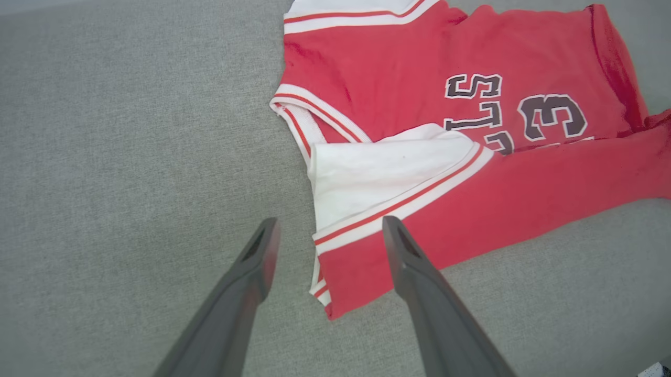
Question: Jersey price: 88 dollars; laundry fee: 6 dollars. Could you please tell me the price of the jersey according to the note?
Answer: 88 dollars

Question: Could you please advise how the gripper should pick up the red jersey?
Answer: Pinch an edge gently and lift slowly so that it doesn't snag or stretch.

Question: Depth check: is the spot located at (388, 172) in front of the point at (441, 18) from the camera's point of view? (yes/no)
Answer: Yes.

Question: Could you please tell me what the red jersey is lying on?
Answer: A flat grey surface

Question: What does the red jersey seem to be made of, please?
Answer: Soft fabric

